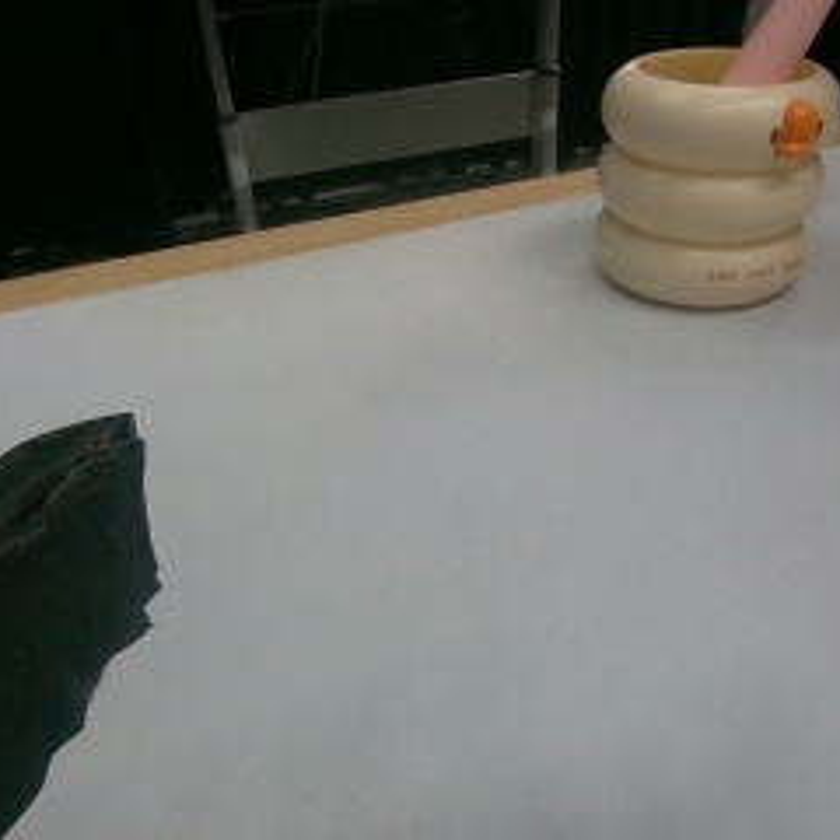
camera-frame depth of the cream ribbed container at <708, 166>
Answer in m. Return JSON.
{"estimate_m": 0.312}

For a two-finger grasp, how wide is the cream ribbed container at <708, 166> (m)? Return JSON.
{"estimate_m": 0.094}

